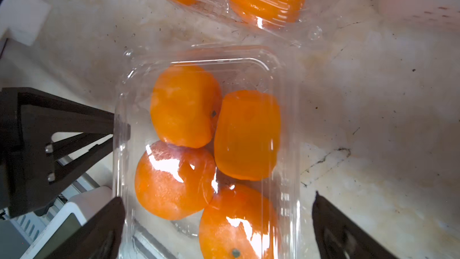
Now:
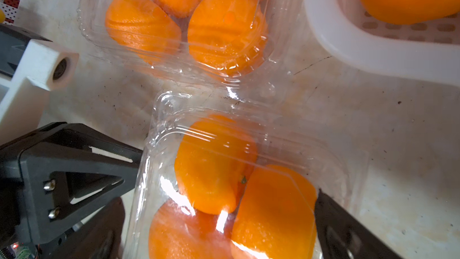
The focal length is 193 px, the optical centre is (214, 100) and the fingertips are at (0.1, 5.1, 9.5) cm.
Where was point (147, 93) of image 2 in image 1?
[167, 36]
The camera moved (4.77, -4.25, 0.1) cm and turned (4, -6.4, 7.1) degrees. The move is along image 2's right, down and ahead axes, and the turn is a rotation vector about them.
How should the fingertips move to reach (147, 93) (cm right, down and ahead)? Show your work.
Same point in image 1: (167, 36)
Lens distortion: small
Without the rotation = (167, 36) rotated by (-4, 6.4, -7.1) degrees = (184, 57)
Shift in x = 184 - 147 = 37 px
Pixels from centre = 184 - 214 = -30 px
Depth = (focal length * move right - pixels from centre * move ahead) / shift = (193 * 4.77 - (-30) * 0.1) / 37 = (920.61 - (-3)) / 37 = 923.61 / 37 = 25.0 cm
Right of the camera = (x - centre x) * depth / focal length = (147 - 214) * 25.0 / 193 = -8.7 cm
Down from the camera = (y - centre y) * depth / focal length = (93 - 100) * 25.0 / 193 = -0.9 cm
From the fingertips = (right, down, depth) - fingertips = (-8.7, -0.9, 25.0) - (0.1, 5.1, 9.5) = (-8.8, -6.0, 15.5) cm
If I closed now, would that point be between the fingertips? no
